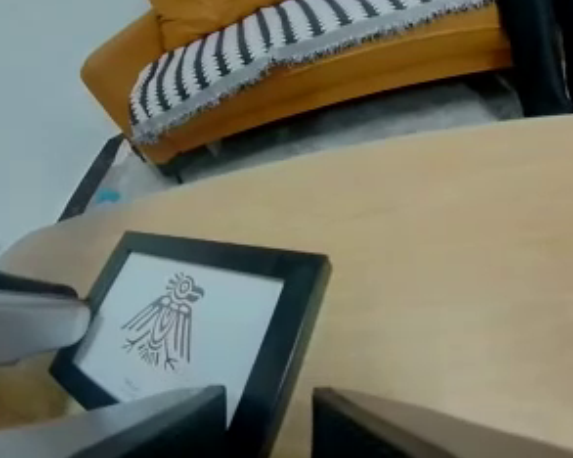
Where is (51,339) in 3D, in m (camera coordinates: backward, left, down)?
(-0.124, 0.125, 0.058)

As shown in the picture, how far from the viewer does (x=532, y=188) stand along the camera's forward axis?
0.410 ft

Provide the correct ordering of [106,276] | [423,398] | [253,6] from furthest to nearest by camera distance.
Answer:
[253,6], [106,276], [423,398]

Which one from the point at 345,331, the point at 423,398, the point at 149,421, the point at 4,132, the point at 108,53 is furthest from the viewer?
the point at 4,132

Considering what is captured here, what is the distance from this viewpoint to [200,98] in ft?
2.354

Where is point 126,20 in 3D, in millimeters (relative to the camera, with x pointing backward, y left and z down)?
(-1071, 702, -950)

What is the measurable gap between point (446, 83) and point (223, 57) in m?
0.747

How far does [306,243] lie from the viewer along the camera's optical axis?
0.152 m

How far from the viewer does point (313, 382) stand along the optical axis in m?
0.111

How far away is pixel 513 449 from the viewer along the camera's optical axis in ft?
0.164

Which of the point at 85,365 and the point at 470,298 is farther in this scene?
the point at 85,365

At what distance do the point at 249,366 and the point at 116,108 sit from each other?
0.884m

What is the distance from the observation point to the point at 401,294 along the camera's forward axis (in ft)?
0.396

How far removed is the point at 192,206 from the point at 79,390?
139 millimetres

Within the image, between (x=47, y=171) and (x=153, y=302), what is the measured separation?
1.429 meters

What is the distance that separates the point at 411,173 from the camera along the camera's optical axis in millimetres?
155

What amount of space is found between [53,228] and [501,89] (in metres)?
1.202

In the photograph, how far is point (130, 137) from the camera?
0.812 metres

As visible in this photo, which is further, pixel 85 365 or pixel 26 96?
pixel 26 96

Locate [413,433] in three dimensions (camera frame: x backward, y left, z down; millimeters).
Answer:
(-63, -34, 52)

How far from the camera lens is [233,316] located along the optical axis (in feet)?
0.428

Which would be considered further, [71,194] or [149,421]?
[71,194]

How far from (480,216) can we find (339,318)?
0.082m
